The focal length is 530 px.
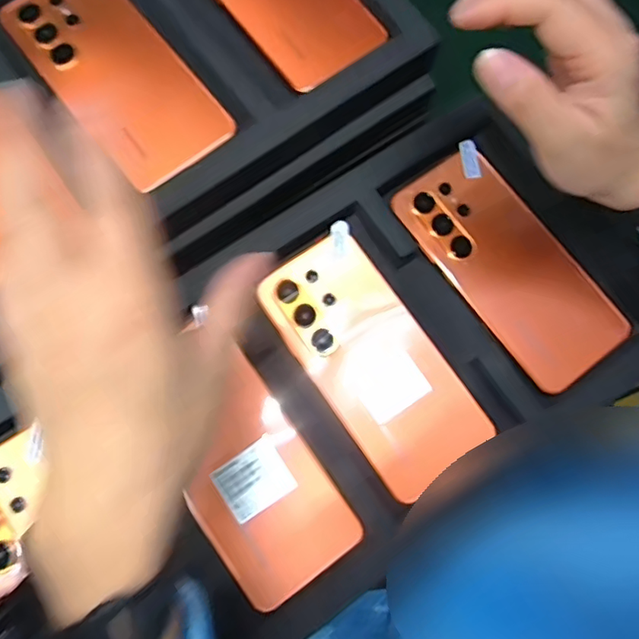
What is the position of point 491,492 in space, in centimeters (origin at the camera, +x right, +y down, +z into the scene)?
(9.7, 9.8, 30.0)

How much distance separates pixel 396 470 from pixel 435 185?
0.20 meters

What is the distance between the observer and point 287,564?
31.3cm

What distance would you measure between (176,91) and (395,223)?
0.17m

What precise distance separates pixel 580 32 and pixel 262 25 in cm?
21.6

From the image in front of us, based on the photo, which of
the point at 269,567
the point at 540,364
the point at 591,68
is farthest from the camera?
the point at 540,364

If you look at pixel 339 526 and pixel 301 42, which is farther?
pixel 301 42

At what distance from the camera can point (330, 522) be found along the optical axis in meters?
0.32

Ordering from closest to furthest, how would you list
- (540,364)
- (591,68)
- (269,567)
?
(591,68)
(269,567)
(540,364)

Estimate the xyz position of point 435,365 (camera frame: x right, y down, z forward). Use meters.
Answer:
(0.075, 0.030, 0.342)

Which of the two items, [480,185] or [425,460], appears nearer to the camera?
[425,460]

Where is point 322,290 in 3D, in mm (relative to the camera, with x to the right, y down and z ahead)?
(2, -19, 351)

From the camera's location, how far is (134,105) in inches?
13.47

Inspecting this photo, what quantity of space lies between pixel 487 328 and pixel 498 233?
68mm

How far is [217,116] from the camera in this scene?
0.34m

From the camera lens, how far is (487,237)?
1.192 feet

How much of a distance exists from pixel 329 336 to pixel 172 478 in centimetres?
16.9

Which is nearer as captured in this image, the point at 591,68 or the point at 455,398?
the point at 591,68

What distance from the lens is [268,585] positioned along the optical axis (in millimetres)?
309

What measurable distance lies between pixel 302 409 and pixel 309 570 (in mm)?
94

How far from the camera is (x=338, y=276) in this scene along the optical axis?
1.161ft

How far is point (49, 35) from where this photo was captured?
0.35 m

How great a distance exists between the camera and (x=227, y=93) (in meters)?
0.34
